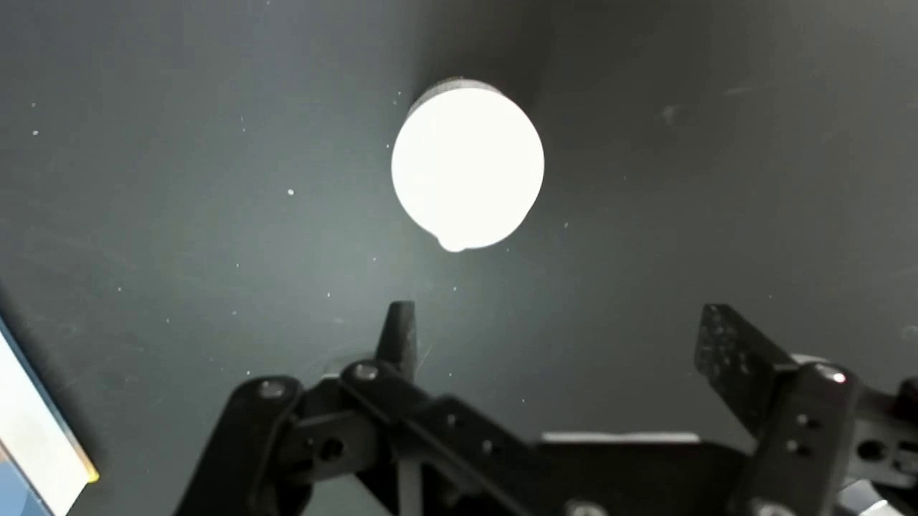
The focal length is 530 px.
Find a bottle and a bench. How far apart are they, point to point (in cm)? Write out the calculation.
Bottle: pixel (467, 168), depth ~ 18.8 cm
Bench: pixel (645, 215), depth ~ 28.1 cm
Gap in the image plane ~ 9.6 cm
Depth gap = 28.1 - 18.8 = 9.3 cm
Distance = sqrt(gap in the image plane**2 + depth gap**2) = sqrt(9.6**2 + 9.3**2) = 13.4 cm
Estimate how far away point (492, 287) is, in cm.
29.5
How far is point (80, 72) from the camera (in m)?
0.242
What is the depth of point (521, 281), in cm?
29.4
